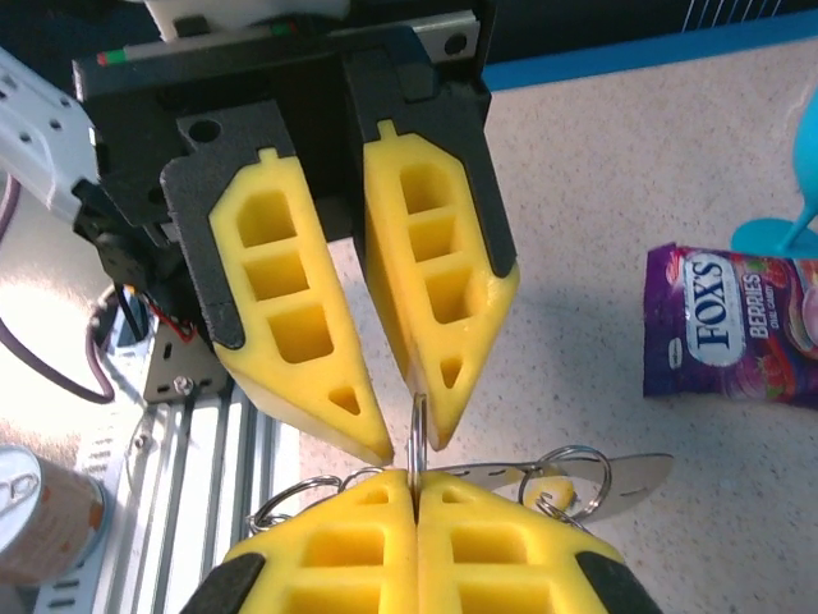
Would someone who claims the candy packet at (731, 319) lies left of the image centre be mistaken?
yes
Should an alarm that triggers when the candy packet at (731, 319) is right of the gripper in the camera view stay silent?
no
